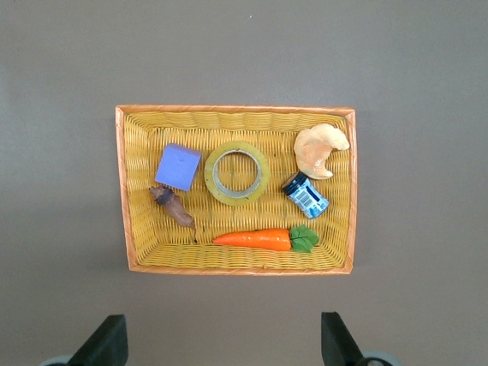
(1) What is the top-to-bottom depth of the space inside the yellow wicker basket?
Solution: 67 millimeters.
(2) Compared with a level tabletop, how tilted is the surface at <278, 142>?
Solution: 4 degrees.
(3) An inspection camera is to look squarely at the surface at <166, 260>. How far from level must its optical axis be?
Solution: 27 degrees.
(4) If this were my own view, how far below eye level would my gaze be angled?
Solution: 84 degrees.
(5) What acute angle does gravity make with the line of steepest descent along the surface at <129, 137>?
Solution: 27 degrees.
